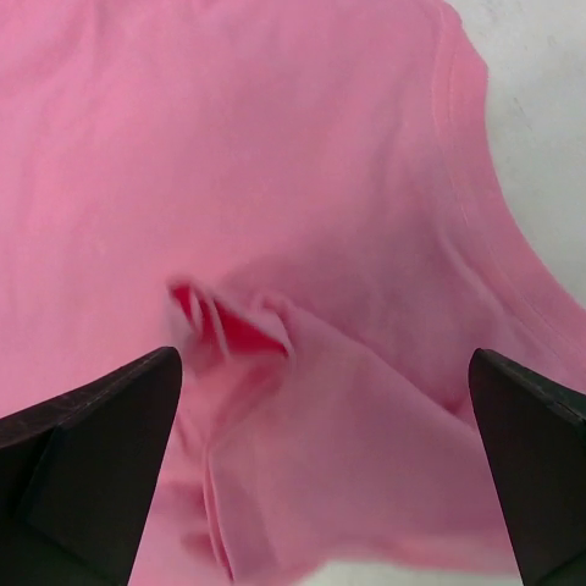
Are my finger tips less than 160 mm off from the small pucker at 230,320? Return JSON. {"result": true}
